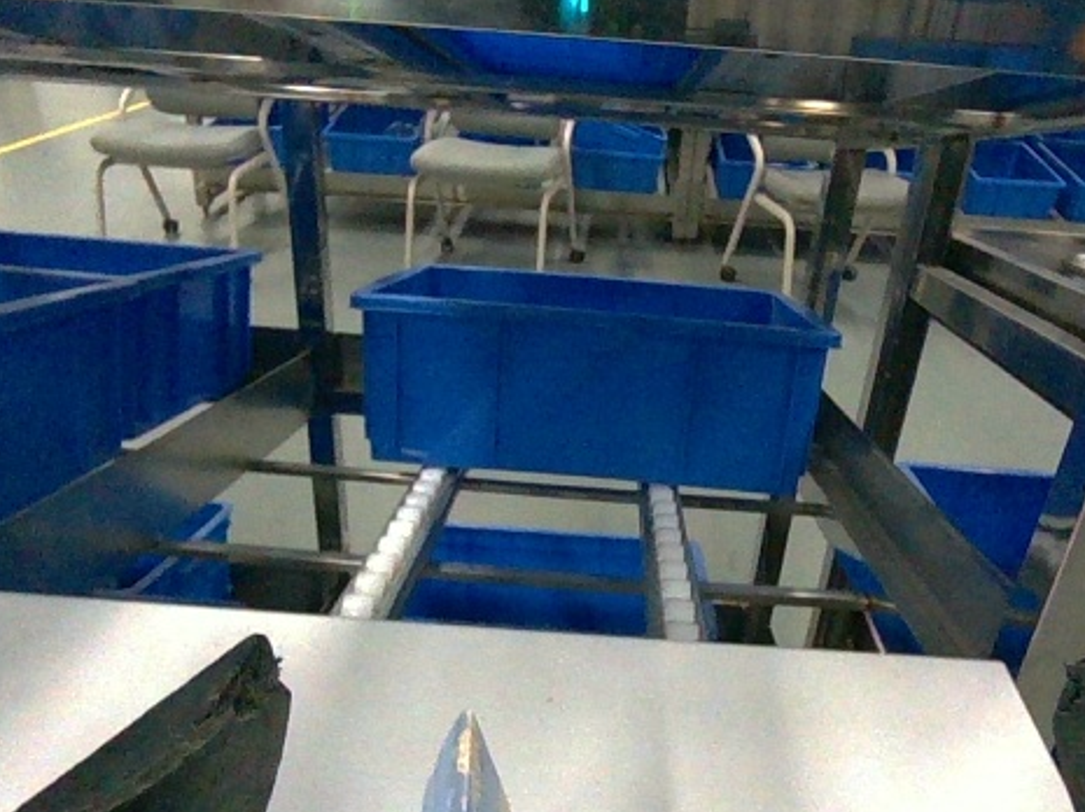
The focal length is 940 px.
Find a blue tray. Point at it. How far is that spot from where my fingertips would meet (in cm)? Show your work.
Where the fingertips would meet: pixel (681, 671), depth ≈ 10.1 cm
Blue tray: pixel (507, 369), depth ≈ 90.9 cm
Forward = object depth − fingertip depth = 90.9 − 10.1 = 80.8 cm
Right of the fingertips ≈ -9.7 cm
Down from the fingertips ≈ -11.0 cm
Total distance = √(forward² + right² + down²) = √(80.8² + (-9.7)² + (-11.0)²) = 82.1 cm
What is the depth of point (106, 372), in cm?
84.7
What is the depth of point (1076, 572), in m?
0.492
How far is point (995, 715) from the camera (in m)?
0.484
